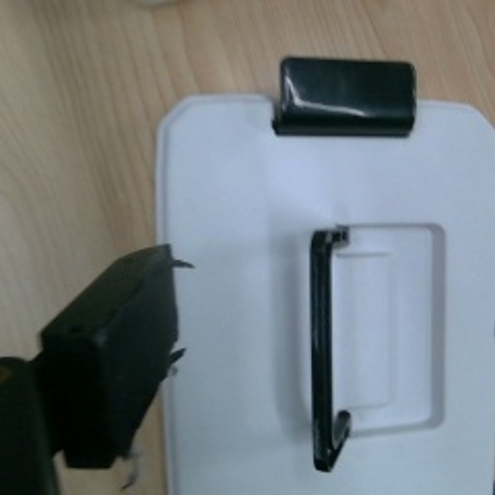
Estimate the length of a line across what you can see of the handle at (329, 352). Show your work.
Actual size ≈ 10.5 cm
Edges: (328, 230), (331, 469)
Size in pixels = sqrt((331 - 328)^2 + (469 - 230)^2) = 239 px
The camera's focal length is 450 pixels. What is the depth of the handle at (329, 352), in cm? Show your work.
Depth = focal length * actual size / size in pixels = 450 * 10.5 / 239 = 19.8 cm
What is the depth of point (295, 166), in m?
0.216
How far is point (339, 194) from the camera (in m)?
0.220
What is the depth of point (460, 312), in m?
0.236
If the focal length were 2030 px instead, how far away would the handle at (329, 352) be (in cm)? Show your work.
Depth = focal length * actual size / size in pixels = 2030 * 10.5 / 239 = 89.2 cm
